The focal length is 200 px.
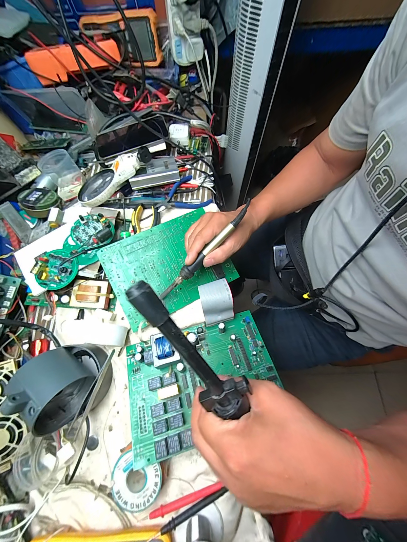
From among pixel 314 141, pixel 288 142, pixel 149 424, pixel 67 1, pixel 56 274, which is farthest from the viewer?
pixel 288 142

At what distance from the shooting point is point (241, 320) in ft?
1.16

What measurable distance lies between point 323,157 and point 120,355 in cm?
50.7

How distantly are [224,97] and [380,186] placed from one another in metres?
0.71

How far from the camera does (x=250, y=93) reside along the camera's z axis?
1.920ft

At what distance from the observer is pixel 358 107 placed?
264mm

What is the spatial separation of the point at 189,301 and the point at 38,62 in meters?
0.56

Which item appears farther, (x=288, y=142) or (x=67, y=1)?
(x=288, y=142)

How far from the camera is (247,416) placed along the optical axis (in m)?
0.17

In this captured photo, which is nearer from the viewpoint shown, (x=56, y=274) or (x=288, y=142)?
(x=56, y=274)

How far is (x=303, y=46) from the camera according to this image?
0.60 meters

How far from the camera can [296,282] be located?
42.2 cm

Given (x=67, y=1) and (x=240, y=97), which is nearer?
(x=67, y=1)

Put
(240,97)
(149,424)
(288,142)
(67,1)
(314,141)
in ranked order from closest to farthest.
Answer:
(149,424)
(314,141)
(67,1)
(240,97)
(288,142)

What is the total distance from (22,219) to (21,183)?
0.12 meters

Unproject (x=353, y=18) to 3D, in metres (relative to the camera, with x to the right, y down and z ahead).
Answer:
(0.413, -0.697, 0.537)

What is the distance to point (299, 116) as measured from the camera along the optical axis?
44.10 inches

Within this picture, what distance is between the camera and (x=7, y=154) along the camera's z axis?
0.44 m

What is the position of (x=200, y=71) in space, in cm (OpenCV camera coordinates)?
(-0.8, -54.1, 52.8)

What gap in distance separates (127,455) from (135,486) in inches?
1.61

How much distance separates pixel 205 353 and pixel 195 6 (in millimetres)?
724

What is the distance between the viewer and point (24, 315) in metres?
0.36

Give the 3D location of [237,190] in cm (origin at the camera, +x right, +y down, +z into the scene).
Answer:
(15.6, -36.7, 88.6)
